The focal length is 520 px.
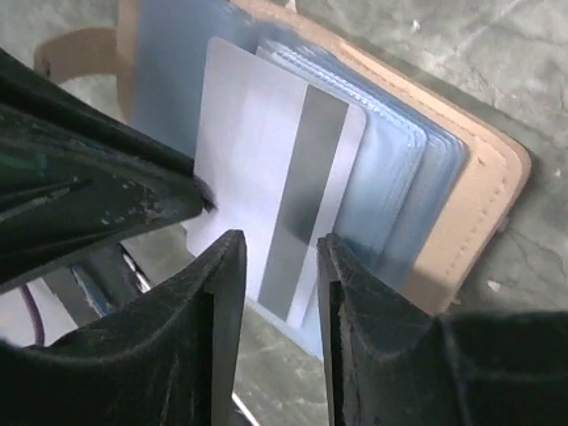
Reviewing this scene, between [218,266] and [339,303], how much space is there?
0.101 feet

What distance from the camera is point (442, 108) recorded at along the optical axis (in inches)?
4.71

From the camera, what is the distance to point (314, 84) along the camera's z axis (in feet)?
0.451

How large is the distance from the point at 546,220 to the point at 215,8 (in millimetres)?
116

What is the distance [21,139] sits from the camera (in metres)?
0.140

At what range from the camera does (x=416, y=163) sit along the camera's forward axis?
123 millimetres

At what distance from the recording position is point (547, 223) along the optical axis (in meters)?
0.116

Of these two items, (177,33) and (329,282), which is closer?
(329,282)

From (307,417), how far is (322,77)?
141mm

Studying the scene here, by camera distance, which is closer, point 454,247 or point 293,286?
point 454,247

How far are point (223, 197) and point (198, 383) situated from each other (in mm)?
99

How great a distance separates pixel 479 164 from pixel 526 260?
1.07 inches

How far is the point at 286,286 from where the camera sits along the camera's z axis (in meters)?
0.174

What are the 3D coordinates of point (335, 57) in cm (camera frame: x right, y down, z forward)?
(1.4, -4.2, 13.6)

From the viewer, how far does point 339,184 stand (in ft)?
0.465

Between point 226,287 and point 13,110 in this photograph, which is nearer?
point 226,287

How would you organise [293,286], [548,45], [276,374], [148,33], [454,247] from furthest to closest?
[276,374], [148,33], [293,286], [454,247], [548,45]

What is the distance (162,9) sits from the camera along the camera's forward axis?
7.23 inches

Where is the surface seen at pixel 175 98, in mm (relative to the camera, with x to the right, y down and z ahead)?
(-41, -43, 193)

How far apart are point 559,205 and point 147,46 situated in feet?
0.509

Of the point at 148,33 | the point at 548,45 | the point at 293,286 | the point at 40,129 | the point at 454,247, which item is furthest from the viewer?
the point at 148,33

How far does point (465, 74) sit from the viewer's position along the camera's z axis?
0.117m

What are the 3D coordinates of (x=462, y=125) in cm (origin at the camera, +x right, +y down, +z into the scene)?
(4.1, -2.0, 11.7)
